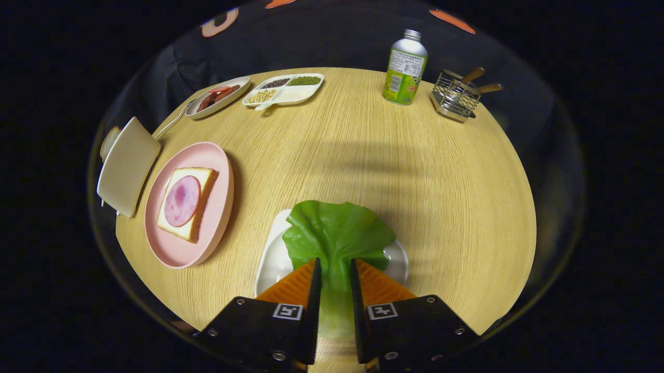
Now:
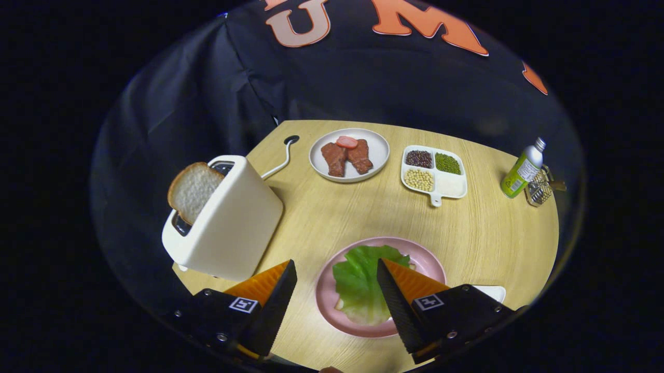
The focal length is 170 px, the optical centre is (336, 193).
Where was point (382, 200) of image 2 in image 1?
[222, 121]
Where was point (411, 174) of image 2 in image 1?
[256, 95]
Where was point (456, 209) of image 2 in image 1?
[295, 113]
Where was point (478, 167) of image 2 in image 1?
[353, 82]
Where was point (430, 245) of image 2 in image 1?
[245, 150]
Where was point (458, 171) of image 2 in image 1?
[314, 83]
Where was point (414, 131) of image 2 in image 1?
[294, 69]
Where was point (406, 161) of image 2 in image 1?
[260, 88]
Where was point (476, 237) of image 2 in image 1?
[318, 137]
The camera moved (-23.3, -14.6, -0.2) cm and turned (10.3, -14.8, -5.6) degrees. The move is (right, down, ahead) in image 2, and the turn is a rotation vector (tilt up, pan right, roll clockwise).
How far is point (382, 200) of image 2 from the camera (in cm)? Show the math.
Match in image 1: (222, 121)
Lens distortion: too large to triangulate
Depth by eye ~ 33.4 cm
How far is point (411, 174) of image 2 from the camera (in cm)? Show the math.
Match in image 1: (256, 95)
Lens distortion: too large to triangulate
Depth by eye ~ 34.6 cm
